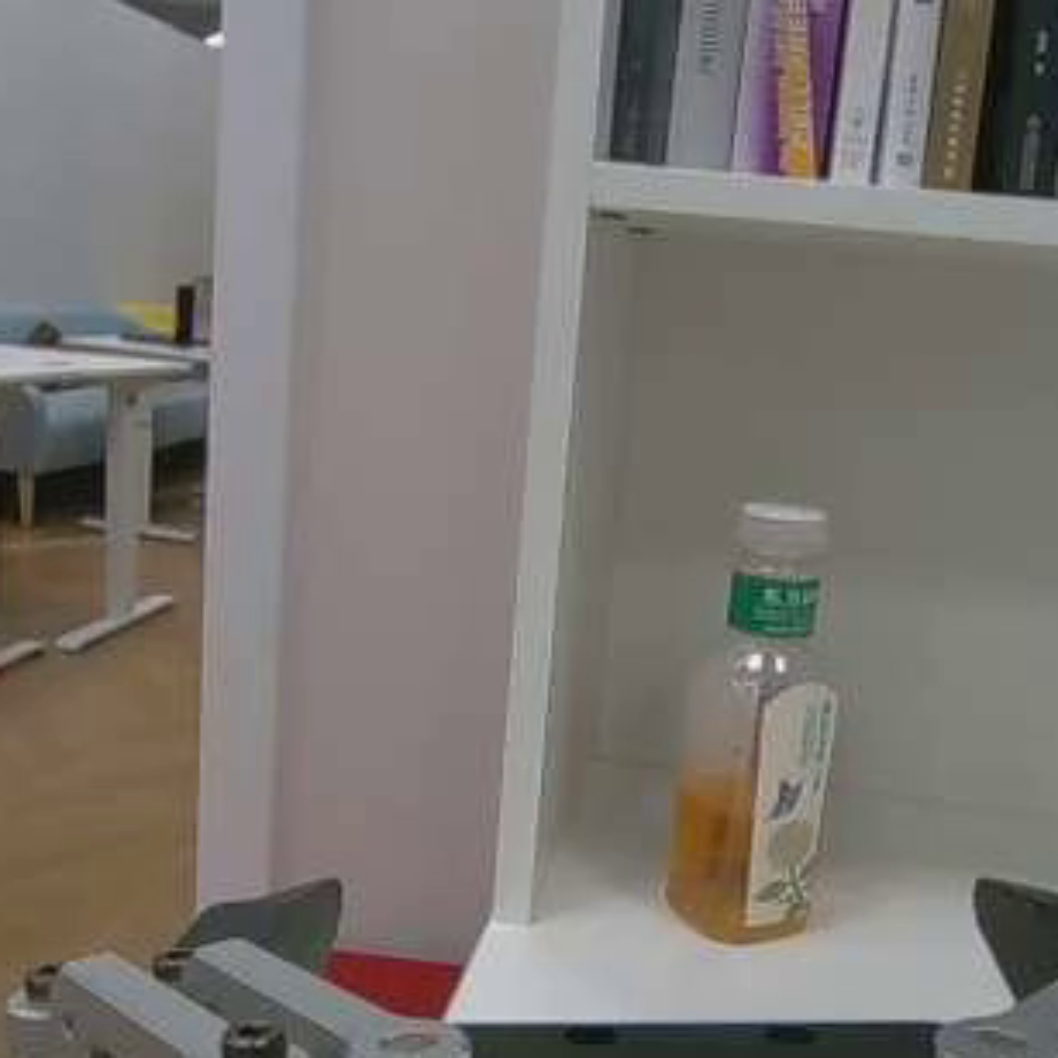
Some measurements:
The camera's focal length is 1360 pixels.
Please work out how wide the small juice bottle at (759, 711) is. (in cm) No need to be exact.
7
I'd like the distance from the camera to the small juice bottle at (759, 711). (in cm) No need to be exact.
61
